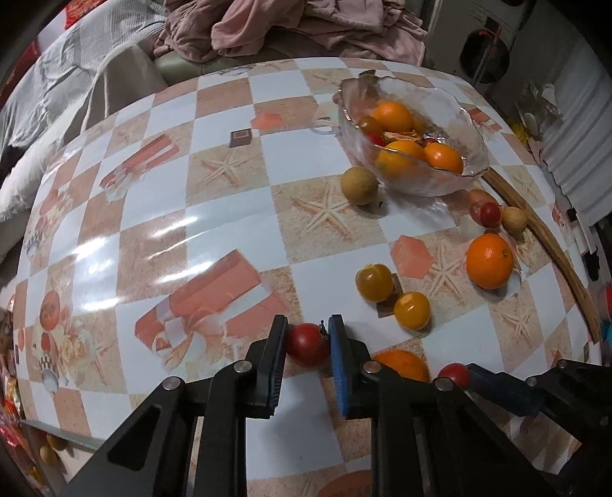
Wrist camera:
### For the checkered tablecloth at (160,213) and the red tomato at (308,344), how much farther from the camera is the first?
4.7 cm

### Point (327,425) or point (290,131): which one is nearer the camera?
point (327,425)

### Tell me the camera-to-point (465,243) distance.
15.2 cm

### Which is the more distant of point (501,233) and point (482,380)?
point (501,233)

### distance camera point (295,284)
13.8 cm

